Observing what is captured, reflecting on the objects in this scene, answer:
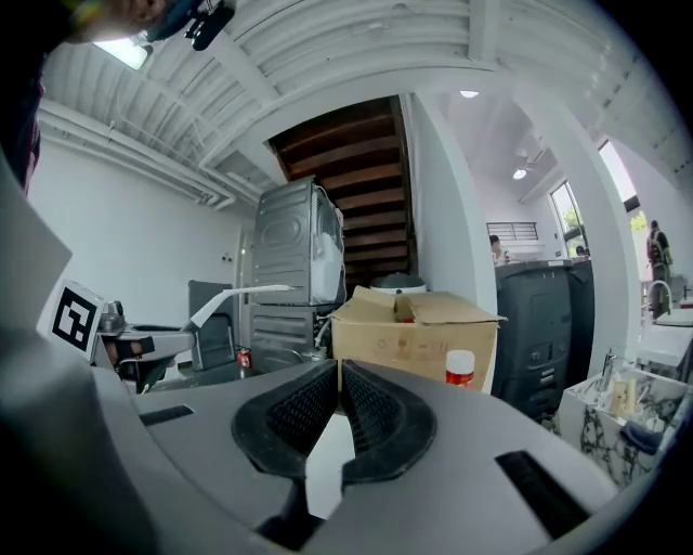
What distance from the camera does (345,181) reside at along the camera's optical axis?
157.7cm

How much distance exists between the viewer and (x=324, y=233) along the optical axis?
104.1 centimetres

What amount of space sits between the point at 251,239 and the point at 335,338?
2.73 meters

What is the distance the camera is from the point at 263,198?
1071 millimetres

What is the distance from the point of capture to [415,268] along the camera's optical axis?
7.740 feet

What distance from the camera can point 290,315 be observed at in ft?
2.96

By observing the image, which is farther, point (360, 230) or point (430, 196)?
point (360, 230)

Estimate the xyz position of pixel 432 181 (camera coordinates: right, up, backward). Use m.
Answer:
(0.655, 0.726, -1.045)

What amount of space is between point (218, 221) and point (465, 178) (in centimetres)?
283.2

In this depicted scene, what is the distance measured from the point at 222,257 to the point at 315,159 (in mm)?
1847

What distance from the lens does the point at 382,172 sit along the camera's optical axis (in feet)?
4.81

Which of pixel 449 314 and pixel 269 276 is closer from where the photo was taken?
pixel 449 314

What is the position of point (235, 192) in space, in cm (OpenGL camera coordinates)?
(-144.5, 112.5, -177.0)

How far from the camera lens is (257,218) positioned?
1070 millimetres

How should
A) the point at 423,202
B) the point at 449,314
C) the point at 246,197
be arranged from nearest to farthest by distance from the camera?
1. the point at 449,314
2. the point at 423,202
3. the point at 246,197

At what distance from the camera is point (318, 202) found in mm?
1011

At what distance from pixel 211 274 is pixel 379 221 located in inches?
91.71

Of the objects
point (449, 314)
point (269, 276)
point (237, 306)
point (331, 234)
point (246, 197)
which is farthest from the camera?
point (237, 306)

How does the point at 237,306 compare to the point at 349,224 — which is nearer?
the point at 349,224

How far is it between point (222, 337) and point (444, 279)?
2.51 meters

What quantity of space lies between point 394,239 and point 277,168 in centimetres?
162.8

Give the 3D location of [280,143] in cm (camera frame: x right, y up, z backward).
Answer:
(-67.0, 139.5, -135.4)

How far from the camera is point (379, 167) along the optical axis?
1476 mm
